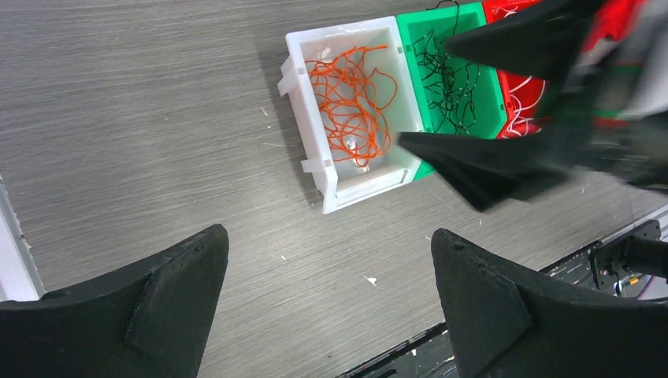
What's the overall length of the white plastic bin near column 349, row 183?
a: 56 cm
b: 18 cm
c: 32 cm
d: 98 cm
b: 18 cm
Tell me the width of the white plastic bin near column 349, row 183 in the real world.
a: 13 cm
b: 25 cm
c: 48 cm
a: 13 cm
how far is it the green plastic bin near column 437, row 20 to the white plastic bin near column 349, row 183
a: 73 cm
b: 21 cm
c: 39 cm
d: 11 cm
b: 21 cm
